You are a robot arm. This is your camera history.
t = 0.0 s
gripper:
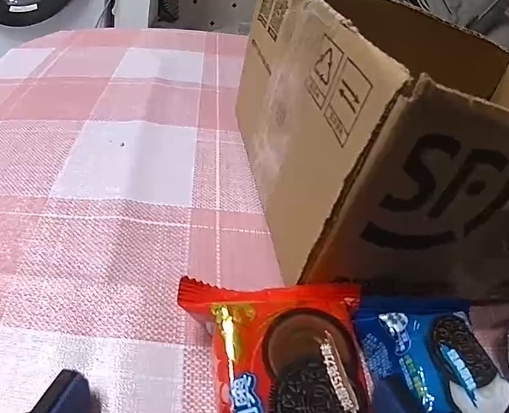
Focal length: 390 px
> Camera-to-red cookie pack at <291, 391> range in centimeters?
Roughly 13.8 centimeters.
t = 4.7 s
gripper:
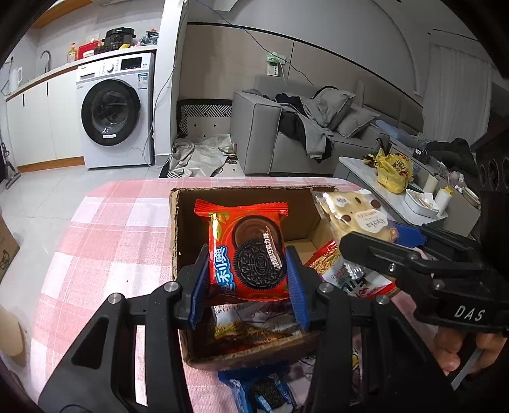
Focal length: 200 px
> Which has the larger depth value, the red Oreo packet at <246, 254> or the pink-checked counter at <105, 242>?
Probably the pink-checked counter.
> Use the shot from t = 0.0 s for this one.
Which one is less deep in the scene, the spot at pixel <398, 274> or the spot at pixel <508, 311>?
The nearer one is the spot at pixel <398, 274>.
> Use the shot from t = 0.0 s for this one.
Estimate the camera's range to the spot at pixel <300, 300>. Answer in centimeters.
About 17.1 centimeters.
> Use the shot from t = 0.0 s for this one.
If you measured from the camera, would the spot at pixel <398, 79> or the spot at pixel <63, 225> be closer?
It's the spot at pixel <398, 79>.
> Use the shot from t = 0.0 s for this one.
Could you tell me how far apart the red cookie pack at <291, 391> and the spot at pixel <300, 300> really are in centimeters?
Estimated: 4.5 centimeters.
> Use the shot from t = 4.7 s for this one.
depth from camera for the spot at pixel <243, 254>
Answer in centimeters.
Around 11.2 centimeters.
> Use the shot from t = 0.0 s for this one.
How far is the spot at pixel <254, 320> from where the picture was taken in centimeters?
Close to 15.9 centimeters.
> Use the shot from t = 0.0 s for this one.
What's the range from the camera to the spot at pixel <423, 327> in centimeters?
17.3 centimeters or so.
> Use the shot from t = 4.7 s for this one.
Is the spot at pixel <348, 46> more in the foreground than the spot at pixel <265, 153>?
no
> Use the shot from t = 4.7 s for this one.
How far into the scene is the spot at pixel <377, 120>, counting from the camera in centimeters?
The camera is 255.3 centimeters from the spot at pixel <377, 120>.
